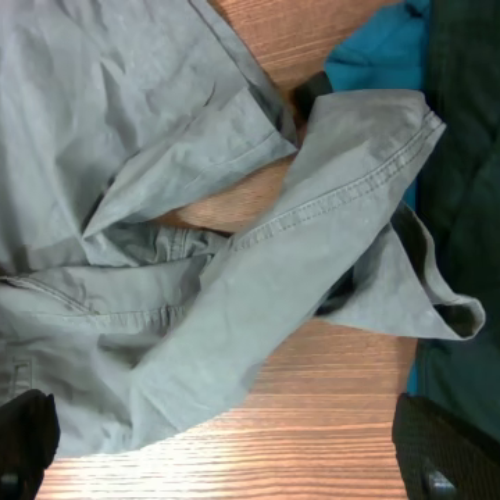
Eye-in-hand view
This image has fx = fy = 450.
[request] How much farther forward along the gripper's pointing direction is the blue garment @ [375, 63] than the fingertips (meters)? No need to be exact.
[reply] about 0.24 m
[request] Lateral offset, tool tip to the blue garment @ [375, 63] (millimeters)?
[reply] 95 mm right
